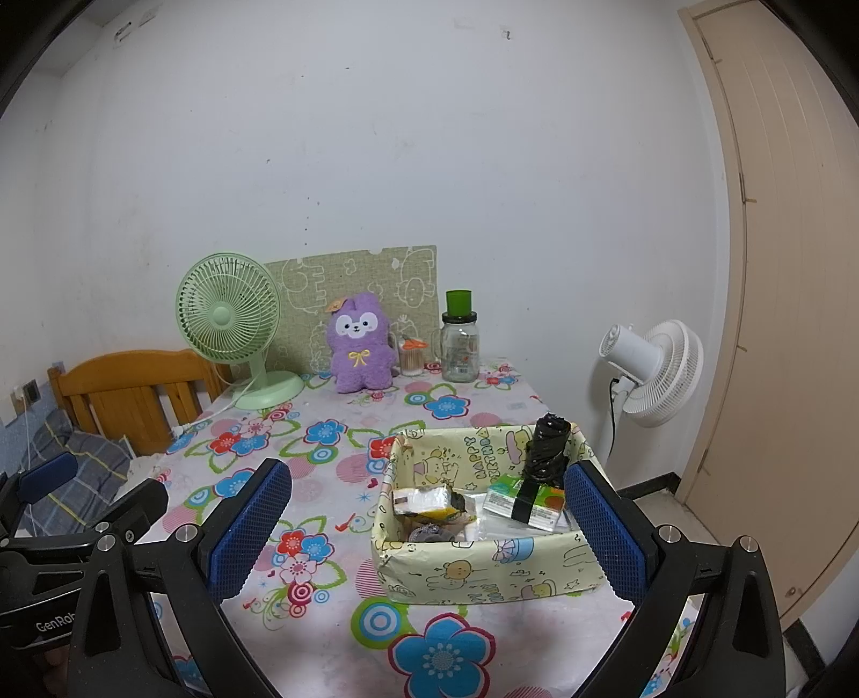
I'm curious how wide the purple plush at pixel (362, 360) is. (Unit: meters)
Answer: Maybe 0.124 meters.
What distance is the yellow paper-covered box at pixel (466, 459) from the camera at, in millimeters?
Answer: About 343 millimeters.
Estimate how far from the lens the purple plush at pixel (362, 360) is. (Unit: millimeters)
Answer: Roughly 660 millimeters.
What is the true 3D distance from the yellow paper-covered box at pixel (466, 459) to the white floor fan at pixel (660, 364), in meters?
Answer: 0.621 meters
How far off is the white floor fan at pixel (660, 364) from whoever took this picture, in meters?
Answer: Roughly 0.658 meters from the viewpoint.
